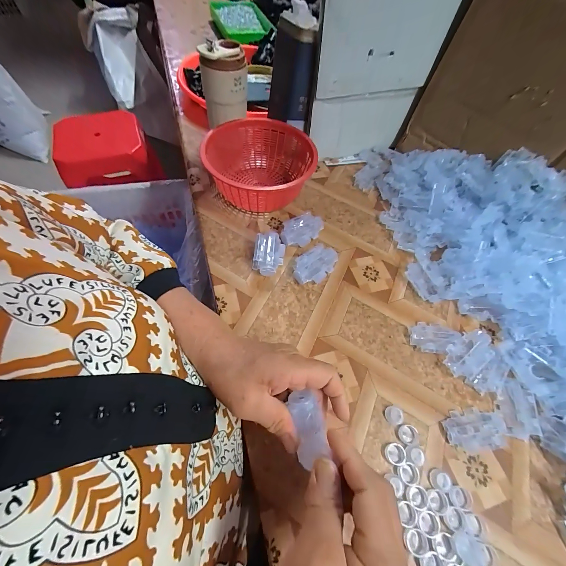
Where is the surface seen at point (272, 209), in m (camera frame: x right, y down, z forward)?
(-0.018, -0.127, 0.455)

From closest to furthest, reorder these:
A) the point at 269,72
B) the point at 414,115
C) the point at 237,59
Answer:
the point at 237,59 → the point at 414,115 → the point at 269,72

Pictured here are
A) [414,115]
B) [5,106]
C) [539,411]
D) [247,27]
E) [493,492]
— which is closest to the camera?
[493,492]

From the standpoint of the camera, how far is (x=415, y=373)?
13.44 inches

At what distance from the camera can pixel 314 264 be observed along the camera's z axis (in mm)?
384

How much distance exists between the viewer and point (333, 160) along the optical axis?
0.550 m

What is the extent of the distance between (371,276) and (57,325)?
0.374 m

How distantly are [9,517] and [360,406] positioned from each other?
0.964 ft

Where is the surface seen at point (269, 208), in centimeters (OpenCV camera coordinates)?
(-2.3, -12.7, 45.3)

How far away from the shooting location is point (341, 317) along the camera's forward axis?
37.2 cm

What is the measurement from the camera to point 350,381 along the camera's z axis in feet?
1.078

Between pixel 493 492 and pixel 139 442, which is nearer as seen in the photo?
pixel 139 442

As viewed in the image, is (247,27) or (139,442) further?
(247,27)

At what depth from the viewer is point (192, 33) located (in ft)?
2.802

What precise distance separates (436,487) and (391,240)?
336mm

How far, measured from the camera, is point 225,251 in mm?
417

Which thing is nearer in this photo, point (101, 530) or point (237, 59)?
point (101, 530)

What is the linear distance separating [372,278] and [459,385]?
17.8 cm

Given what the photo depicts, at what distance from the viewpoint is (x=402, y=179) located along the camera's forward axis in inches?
18.71

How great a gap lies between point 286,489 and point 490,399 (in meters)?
0.269

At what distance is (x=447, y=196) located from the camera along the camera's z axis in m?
0.437

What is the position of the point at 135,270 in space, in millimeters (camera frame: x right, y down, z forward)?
(-159, -13, 284)

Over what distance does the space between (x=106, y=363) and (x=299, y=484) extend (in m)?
0.230
